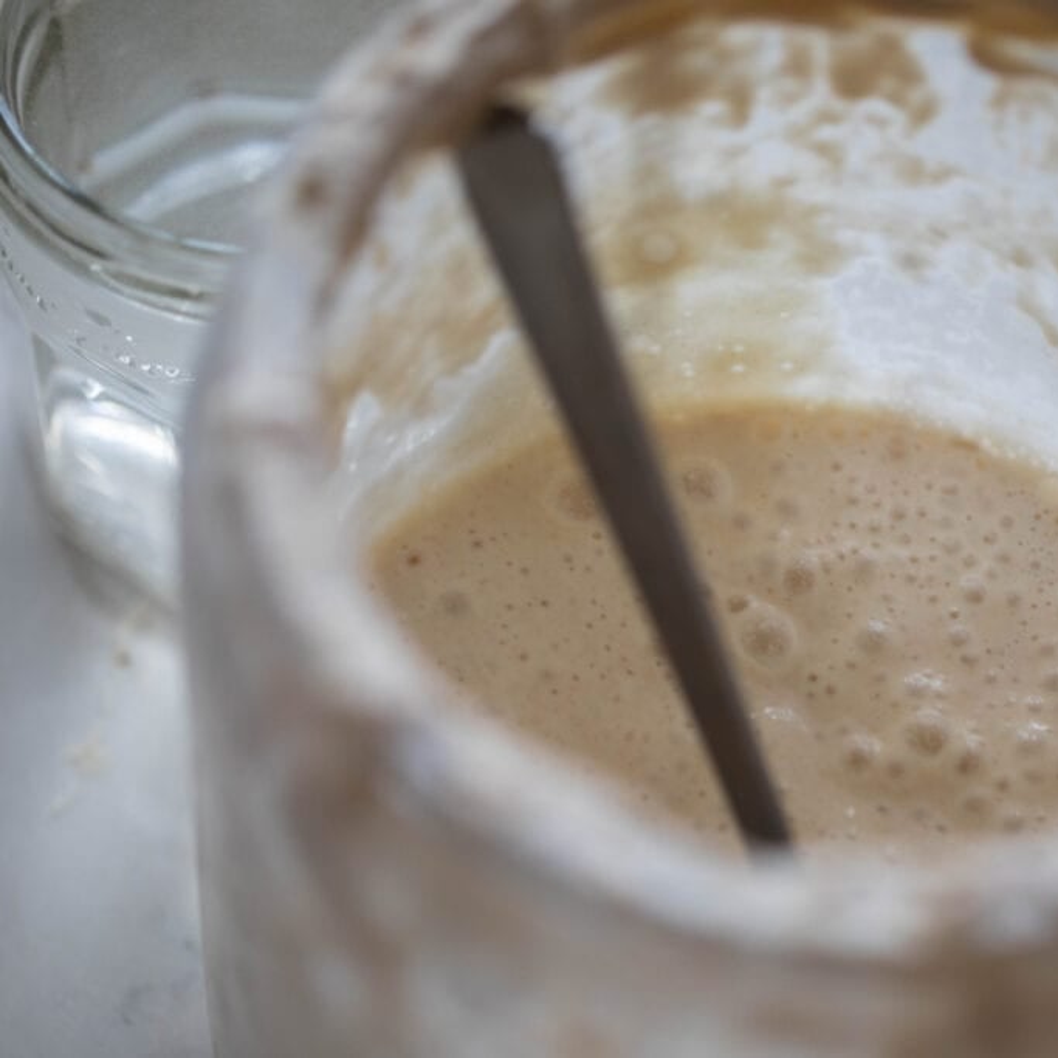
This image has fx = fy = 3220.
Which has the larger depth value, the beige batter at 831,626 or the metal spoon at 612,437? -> beige batter
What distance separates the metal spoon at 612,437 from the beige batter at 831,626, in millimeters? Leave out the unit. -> 67
